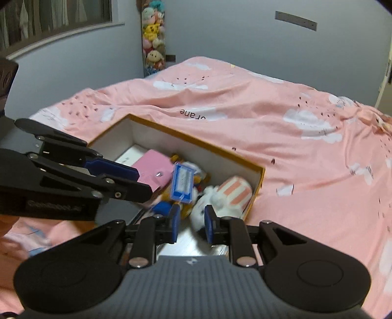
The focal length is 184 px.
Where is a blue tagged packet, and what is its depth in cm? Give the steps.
Pixel: (182, 182)
Edge pixels: (180, 202), (184, 164)
Apparent size = √((184 − 180)² + (202 − 164)²) = 38 px
True size ≈ 6.4 cm
Depth = focal length × true size ÷ apparent size = 184 × 6.4 ÷ 38 = 31.0 cm
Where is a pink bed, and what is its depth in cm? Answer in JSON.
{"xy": [306, 172], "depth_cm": 39.6}
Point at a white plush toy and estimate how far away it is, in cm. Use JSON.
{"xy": [221, 199], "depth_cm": 27.9}
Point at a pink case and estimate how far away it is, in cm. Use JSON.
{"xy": [154, 169], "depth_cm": 33.7}
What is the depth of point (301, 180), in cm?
37.0
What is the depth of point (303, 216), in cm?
24.6
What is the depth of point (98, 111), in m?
0.522
